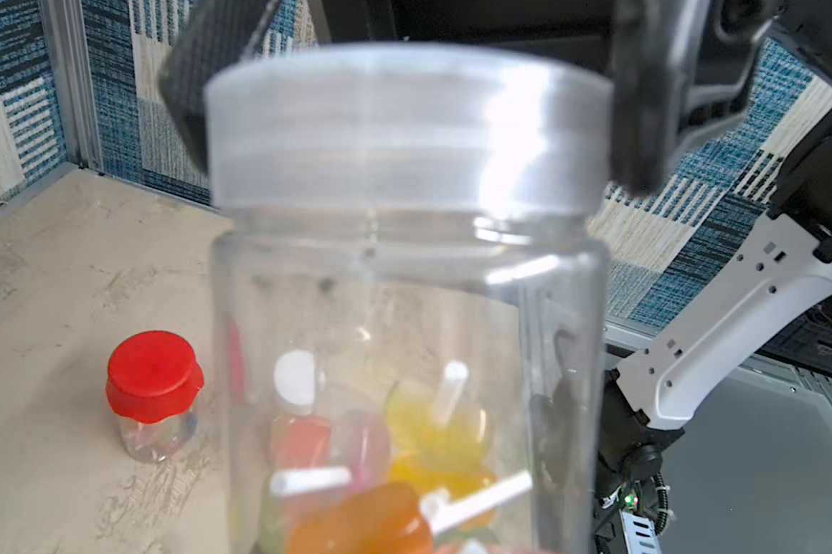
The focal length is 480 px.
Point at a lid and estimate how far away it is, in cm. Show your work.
Position in the image: (153, 366)
Opposite edges: (136, 334), (166, 417)
Size in pixels = √((166 - 136)² + (417 - 334)²) = 88 px
True size ≈ 7.1 cm
Depth = focal length × true size / size in pixels = 480 × 7.1 / 88 = 38.7 cm
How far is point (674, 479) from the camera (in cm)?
58.7
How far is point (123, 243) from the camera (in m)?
0.617
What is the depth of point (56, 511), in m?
0.389
